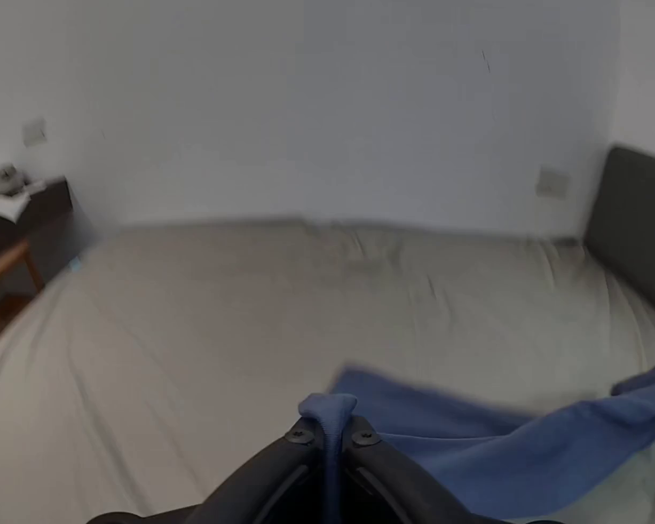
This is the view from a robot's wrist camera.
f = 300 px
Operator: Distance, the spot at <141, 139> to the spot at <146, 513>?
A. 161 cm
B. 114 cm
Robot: B.
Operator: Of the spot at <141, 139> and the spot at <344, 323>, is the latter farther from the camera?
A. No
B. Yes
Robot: A.
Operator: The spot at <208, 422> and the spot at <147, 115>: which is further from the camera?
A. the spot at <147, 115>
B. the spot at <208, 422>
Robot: A.
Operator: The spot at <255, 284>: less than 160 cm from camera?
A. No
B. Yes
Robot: B.
